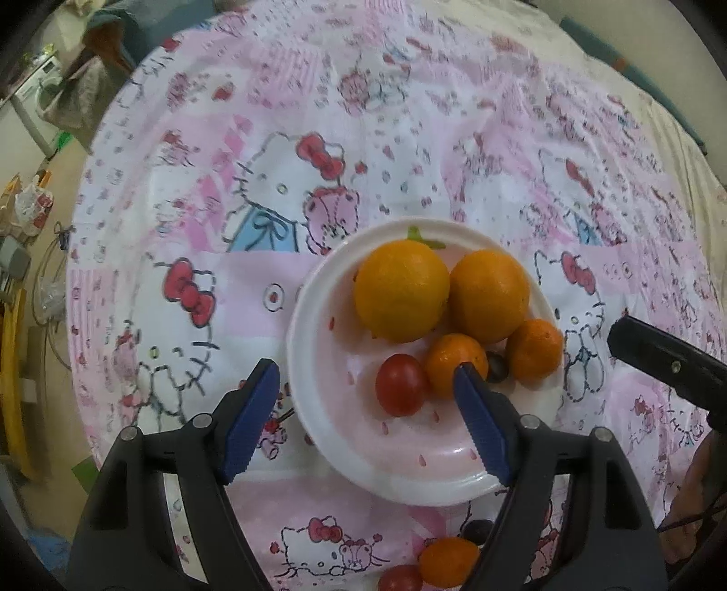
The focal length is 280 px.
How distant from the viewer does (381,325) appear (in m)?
0.16

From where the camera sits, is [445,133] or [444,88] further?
[444,88]

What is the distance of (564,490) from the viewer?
146 millimetres

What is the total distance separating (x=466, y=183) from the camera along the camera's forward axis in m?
0.23

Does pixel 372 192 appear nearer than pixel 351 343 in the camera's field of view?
No

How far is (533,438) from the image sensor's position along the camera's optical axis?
6.1 centimetres

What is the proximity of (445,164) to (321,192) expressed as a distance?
0.386 feet

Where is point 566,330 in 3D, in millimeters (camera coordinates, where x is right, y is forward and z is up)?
(171, 191, -33)

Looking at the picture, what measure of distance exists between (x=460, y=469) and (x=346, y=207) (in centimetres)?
20.4

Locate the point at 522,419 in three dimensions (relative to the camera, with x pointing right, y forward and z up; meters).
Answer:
(0.048, 0.070, -0.039)

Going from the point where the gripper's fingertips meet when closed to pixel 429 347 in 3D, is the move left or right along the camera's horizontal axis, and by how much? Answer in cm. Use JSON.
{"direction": "right", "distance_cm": 4.4}

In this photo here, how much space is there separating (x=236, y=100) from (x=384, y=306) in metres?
0.28

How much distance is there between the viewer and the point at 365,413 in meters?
0.17

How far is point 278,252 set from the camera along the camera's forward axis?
0.620 ft

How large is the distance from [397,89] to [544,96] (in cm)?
24.8

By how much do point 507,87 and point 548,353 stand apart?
15.43 inches

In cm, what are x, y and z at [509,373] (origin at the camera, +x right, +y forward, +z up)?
(10.7, 18.2, -6.0)

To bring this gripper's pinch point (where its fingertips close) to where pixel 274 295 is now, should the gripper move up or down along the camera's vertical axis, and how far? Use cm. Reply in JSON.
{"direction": "up", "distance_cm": 3.3}

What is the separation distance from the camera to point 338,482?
0.486ft

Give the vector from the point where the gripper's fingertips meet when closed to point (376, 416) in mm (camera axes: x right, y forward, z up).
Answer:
(7, 36, -45)

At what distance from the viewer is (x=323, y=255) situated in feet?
0.65

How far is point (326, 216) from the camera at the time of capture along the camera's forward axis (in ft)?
0.68

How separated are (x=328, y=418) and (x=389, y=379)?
4.2 cm

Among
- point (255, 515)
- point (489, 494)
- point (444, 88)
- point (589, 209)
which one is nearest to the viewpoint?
point (255, 515)

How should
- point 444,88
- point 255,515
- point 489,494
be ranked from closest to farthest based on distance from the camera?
point 255,515, point 489,494, point 444,88

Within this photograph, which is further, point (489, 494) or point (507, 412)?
point (489, 494)

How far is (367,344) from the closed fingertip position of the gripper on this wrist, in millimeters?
54
